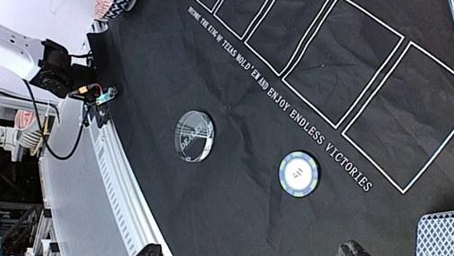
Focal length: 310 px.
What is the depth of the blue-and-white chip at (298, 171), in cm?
27.6
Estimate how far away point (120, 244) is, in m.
0.43
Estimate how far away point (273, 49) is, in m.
0.30
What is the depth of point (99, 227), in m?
0.49
